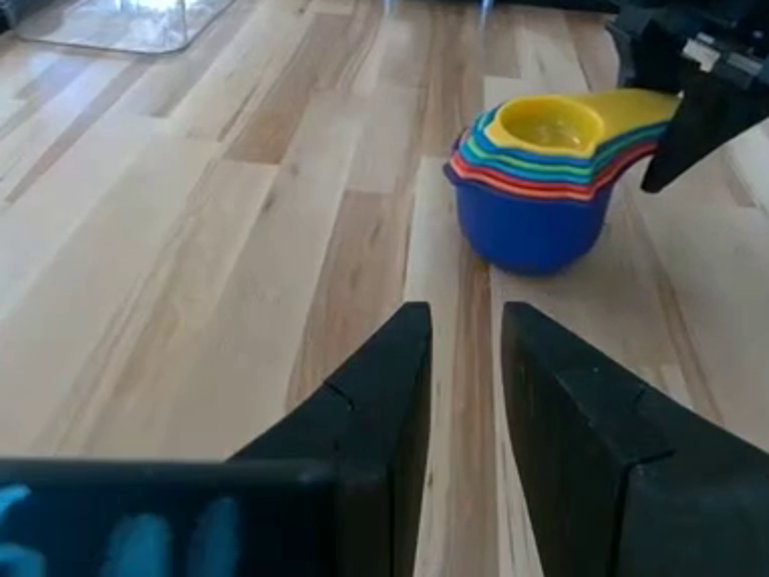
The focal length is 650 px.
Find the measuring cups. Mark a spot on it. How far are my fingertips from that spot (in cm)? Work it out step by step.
Where the fingertips would meet: pixel (475, 334), depth ≈ 11.0 cm
Measuring cups: pixel (542, 175), depth ≈ 30.9 cm
Ahead = object depth - fingertip depth = 30.9 - 11.0 = 19.9 cm
Right of the fingertips ≈ 5.0 cm
Down from the fingertips ≈ -4.0 cm
Distance = sqrt(ahead^2 + right^2 + down^2) = sqrt(19.9^2 + 5.0^2 + (-4.0)^2) = 20.9 cm
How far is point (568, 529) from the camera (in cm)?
7.5
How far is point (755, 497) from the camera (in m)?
0.041
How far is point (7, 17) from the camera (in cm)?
55.2
